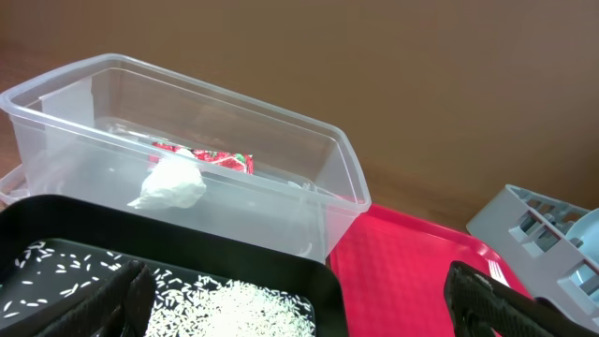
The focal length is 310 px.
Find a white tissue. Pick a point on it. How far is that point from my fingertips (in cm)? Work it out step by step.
Where the fingertips would meet: at (297, 277), depth ≈ 9.5 cm
White tissue: at (173, 186), depth ≈ 25.6 cm
Ahead = object depth - fingertip depth = 25.6 - 9.5 = 16.1 cm
Right of the fingertips ≈ -10.6 cm
Down from the fingertips ≈ -1.9 cm
Total distance = sqrt(ahead^2 + right^2 + down^2) = sqrt(16.1^2 + (-10.6)^2 + (-1.9)^2) = 19.4 cm
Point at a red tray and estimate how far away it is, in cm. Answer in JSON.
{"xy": [396, 251], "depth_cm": 41.1}
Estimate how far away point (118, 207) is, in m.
0.27
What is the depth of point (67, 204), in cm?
24.3
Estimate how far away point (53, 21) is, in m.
0.51
